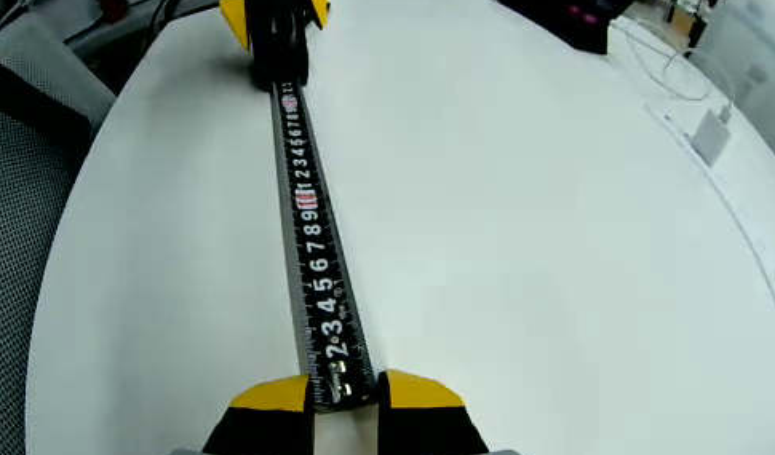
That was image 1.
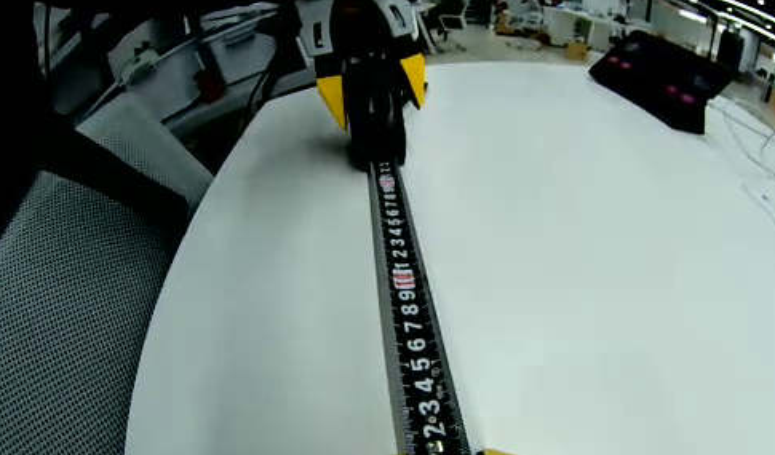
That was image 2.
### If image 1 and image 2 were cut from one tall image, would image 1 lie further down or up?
down

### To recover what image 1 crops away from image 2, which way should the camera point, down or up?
up

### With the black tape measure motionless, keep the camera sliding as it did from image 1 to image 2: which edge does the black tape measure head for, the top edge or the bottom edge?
the bottom edge

